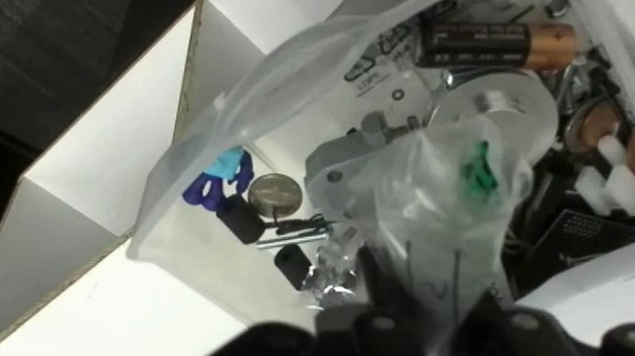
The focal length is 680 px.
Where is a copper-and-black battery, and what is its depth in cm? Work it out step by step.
Position in the image: (460, 45)
Edges: (420, 45), (577, 47)
Size in pixels = sqrt((577 - 420)^2 + (47 - 45)^2) = 157 px
Real size ≈ 4.8 cm
Depth = focal length * real size / size in pixels = 680 * 4.8 / 157 = 20.8 cm
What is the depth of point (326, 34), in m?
0.177
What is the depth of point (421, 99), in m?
0.234
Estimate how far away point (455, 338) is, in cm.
14.2
